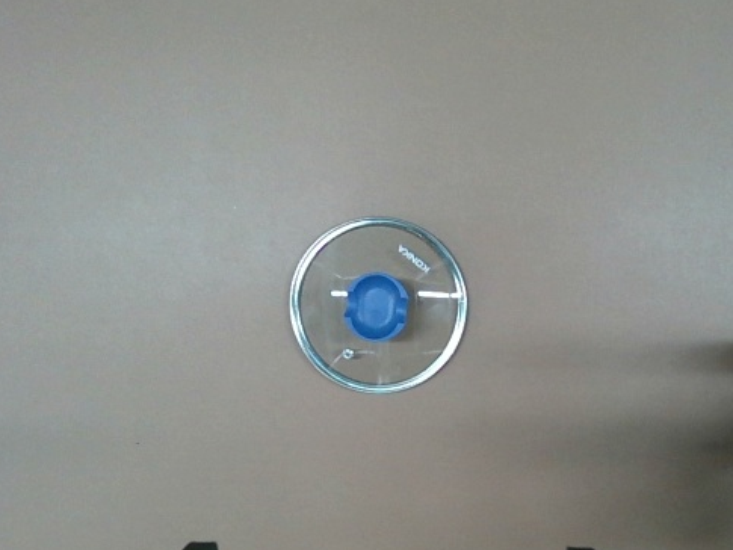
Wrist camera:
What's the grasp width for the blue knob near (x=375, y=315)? about 2.1 inches
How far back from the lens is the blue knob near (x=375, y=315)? about 20.6 inches
